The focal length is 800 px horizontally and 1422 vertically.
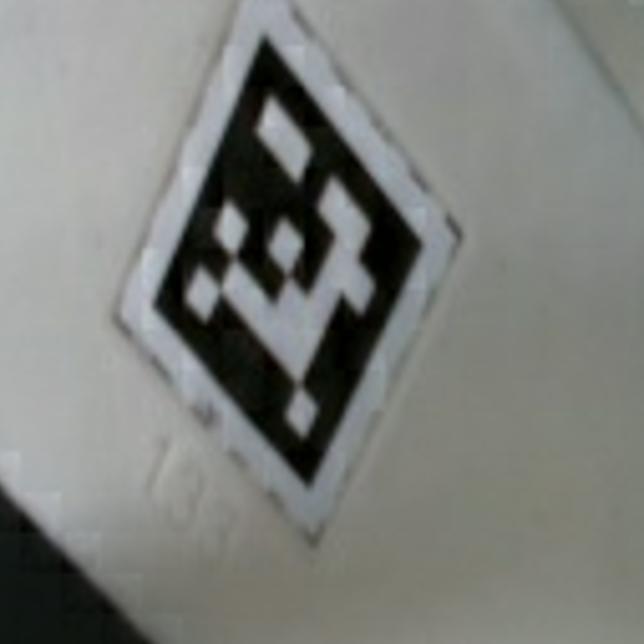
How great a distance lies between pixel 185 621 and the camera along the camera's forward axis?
0.293 ft

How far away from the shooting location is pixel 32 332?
83mm

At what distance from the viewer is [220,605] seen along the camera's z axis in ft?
0.291

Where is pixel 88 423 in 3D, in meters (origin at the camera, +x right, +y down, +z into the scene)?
(-0.024, 0.006, 0.085)

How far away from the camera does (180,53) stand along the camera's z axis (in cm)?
7.7

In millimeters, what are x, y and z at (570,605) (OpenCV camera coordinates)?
(28, 18, 88)

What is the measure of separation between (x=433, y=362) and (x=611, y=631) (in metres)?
0.028

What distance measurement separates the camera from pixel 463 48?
76 mm

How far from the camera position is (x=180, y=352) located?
0.272ft

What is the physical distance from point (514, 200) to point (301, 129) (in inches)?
0.85

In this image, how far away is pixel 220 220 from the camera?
80mm

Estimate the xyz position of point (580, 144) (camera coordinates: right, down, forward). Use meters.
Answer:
(0.026, -0.010, 0.078)

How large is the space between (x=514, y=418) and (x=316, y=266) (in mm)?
23

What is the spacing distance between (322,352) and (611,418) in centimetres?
3.1

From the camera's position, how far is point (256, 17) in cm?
7.6

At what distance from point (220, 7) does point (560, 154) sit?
0.111ft

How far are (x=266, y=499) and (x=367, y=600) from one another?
1.3 centimetres

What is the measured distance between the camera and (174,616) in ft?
0.292
